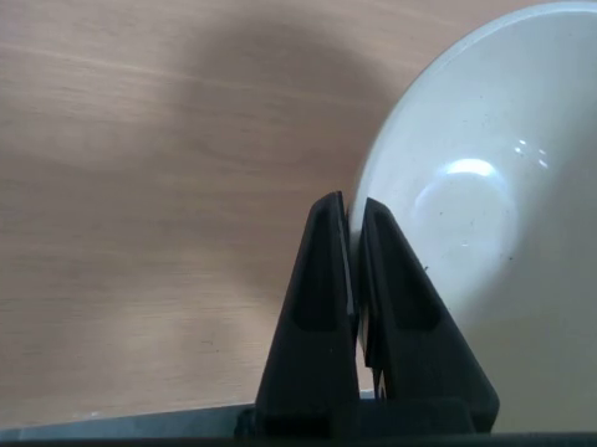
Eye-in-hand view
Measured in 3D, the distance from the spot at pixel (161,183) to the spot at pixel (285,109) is 7.1 cm.
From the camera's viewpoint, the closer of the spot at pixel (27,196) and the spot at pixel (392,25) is the spot at pixel (27,196).
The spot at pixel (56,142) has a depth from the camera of 17.0 cm.
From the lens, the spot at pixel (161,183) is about 17.9 cm away.
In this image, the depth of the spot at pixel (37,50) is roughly 17.7 cm.
